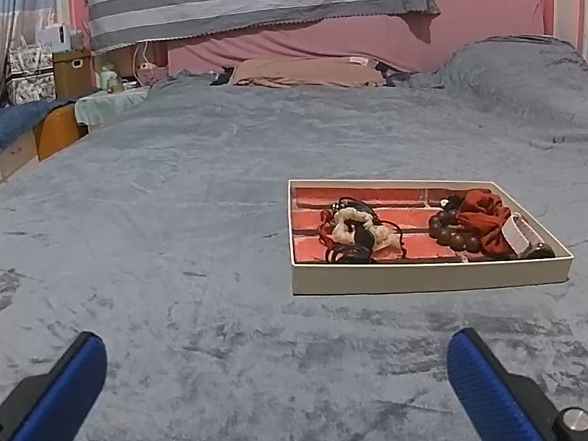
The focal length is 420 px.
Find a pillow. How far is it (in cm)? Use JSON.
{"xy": [308, 72], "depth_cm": 175.7}
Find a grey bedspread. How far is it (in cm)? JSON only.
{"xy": [206, 375], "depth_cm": 31.6}
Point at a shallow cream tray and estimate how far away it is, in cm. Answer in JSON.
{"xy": [430, 282], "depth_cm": 40.2}
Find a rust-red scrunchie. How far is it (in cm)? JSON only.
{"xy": [484, 213], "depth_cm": 48.2}
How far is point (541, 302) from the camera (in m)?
0.378
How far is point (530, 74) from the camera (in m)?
1.350
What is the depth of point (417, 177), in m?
0.708
